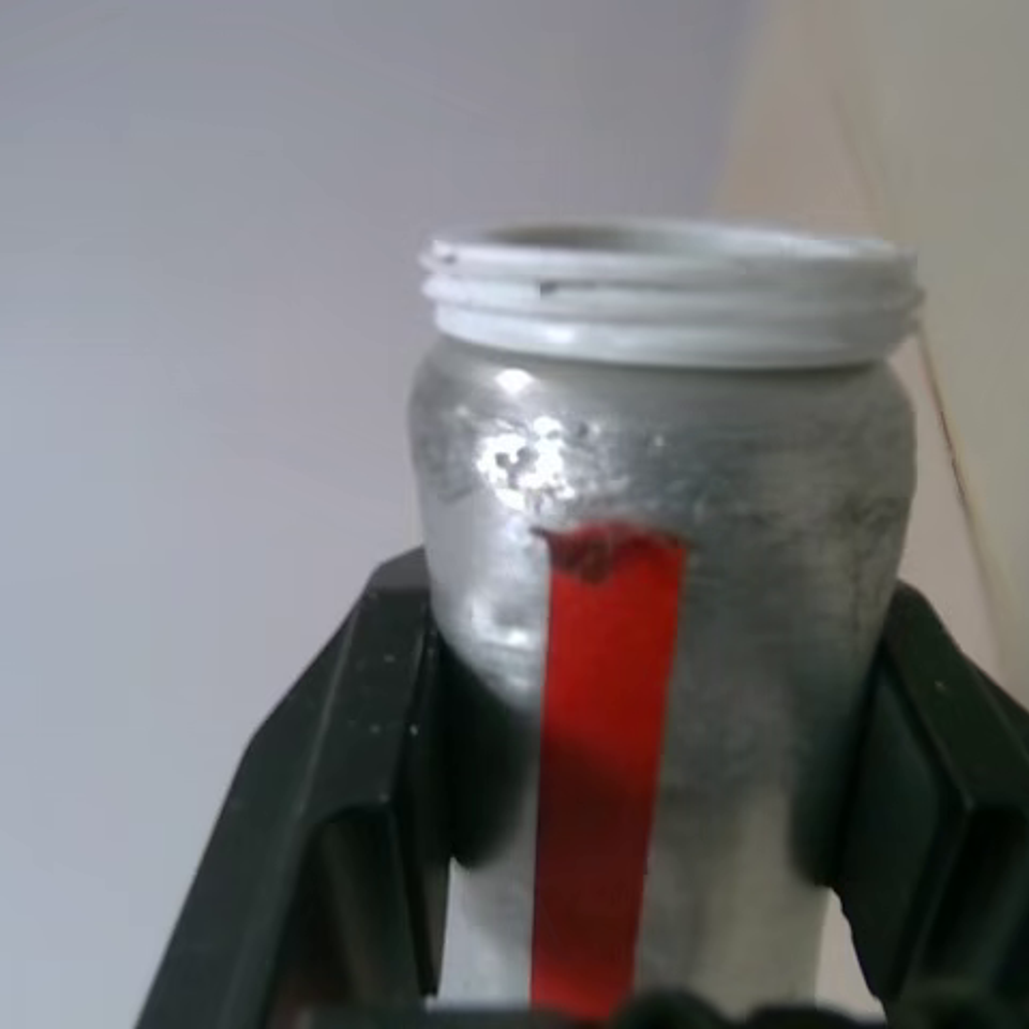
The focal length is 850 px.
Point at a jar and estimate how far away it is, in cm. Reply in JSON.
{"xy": [663, 646], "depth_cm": 6.1}
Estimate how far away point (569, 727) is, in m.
0.064
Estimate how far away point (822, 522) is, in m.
0.060
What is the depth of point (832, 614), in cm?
6.4
